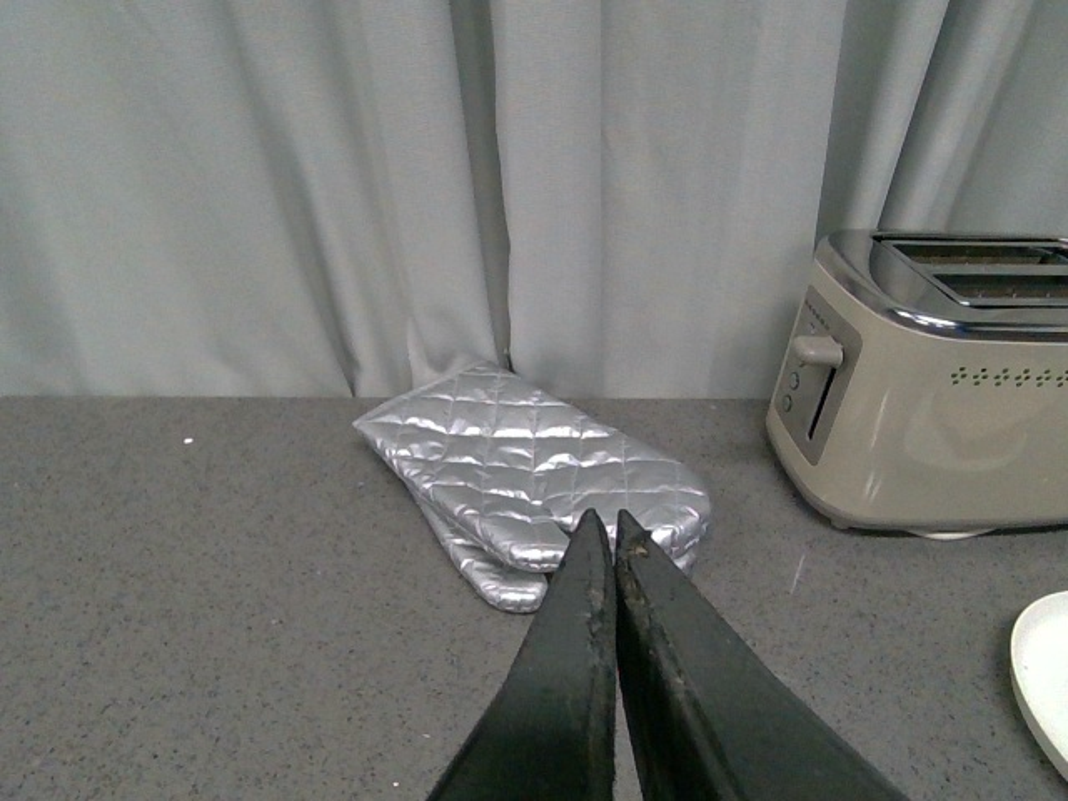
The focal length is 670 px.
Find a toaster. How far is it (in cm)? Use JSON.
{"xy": [918, 416], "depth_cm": 43.3}
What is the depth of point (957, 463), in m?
0.454
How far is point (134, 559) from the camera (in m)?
0.461
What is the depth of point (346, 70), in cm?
49.1
